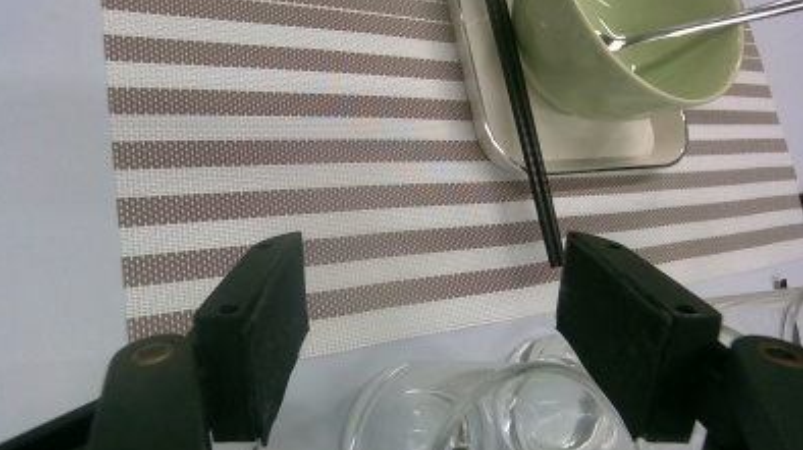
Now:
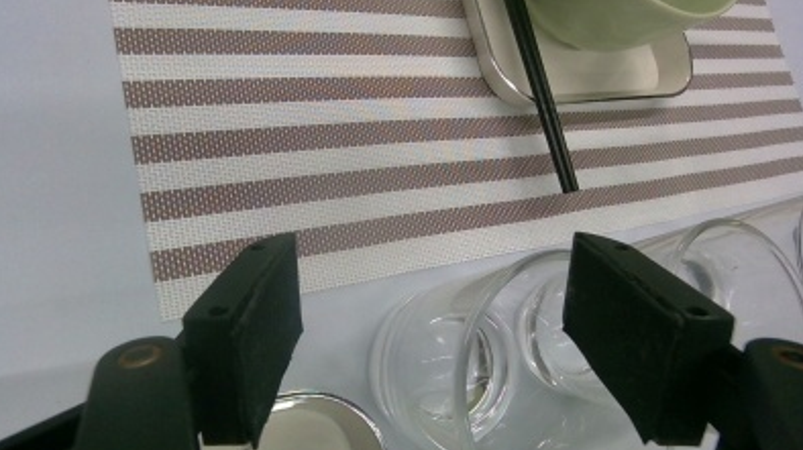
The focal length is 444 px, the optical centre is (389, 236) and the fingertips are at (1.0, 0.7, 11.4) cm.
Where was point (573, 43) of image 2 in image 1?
[570, 112]
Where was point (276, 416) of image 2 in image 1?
out of view
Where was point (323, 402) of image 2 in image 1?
out of view
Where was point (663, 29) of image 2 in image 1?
[659, 108]
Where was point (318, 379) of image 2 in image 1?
out of view
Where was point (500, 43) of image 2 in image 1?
[494, 108]
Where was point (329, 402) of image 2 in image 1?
out of view
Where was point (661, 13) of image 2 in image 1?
[656, 95]
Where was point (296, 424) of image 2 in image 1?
out of view
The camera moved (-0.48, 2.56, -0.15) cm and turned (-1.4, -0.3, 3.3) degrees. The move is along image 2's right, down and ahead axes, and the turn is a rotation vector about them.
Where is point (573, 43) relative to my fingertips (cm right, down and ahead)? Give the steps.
Same point in image 1: (570, 112)
Lens distortion: small
With the camera's turn undone = (570, 112) rotated by (1.4, 0.3, -3.3) degrees = (566, 90)
Parallax in y = 90 − 43 = 47 px
Pixels from centre = 90 − 236 = -146 px
Depth = (focal length × move down − pixels from centre × move ahead) ÷ parallax = (444 × 2.56 − (-146) × (-0.15)) ÷ 47 = (1136.64 − 21.9) ÷ 47 = 1114.74 ÷ 47 = 23.7 cm
Right of the camera ≈ 9.9 cm
Down from the camera ≈ -10.5 cm
From the fingertips = (right, down, depth) − fingertips = (9.9, -10.5, 23.7) − (1.0, 0.7, 11.4) = (8.9, -11.2, 12.3) cm
Between the fingers? no
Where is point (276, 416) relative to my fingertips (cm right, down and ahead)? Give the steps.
Same point in image 1: out of view, so can't triangulate
Estimated depth ≈ 16.0 cm
Right of the camera = (x − centre x) × depth ÷ focal length = (276 − 389) × 16.0 ÷ 444 = -4.1 cm
Down from the camera = (y − centre y) × depth ÷ focal length = (416 − 236) × 16.0 ÷ 444 = 6.5 cm
From the fingertips = (right, down, depth) − fingertips = (-4.1, 6.5, 16.0) − (1.0, 0.7, 11.4) = (-5.1, 5.8, 4.6) cm
Between the fingers? no
